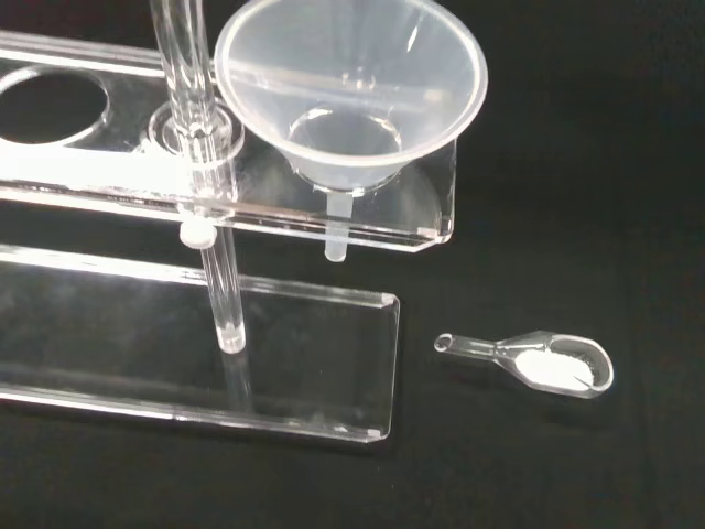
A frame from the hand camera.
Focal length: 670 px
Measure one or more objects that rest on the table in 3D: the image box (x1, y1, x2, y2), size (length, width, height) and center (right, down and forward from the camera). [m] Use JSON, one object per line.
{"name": "glass weighing scoop", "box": [434, 331, 614, 399], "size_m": [0.105, 0.032, 0.017], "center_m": [0.104, 0.058, 0.410]}

